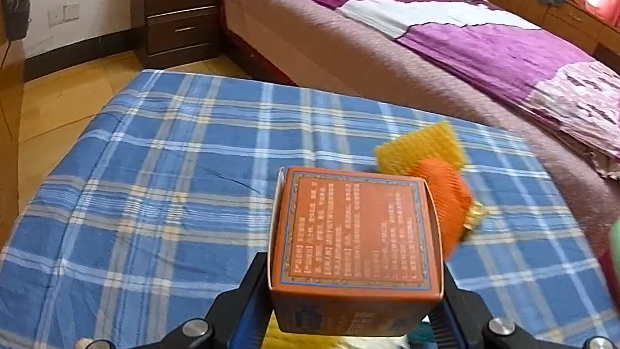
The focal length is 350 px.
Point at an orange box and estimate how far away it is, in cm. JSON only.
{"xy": [353, 235], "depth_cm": 10.1}
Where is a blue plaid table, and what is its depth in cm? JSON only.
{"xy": [141, 205], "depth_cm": 24.4}
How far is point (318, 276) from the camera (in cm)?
9.2
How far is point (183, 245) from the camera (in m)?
0.232
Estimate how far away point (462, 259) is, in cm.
28.7
